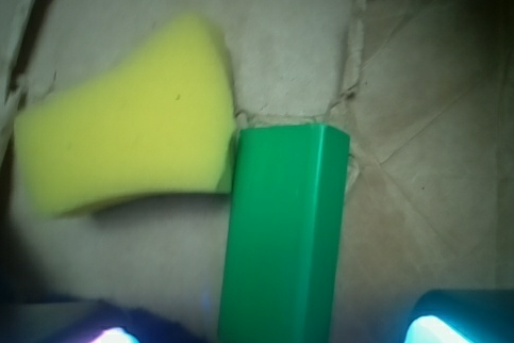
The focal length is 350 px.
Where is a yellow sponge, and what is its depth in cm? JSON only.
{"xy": [147, 128], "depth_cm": 8.2}
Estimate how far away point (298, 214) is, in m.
0.086
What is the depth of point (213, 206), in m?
0.106
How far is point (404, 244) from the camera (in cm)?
10.7
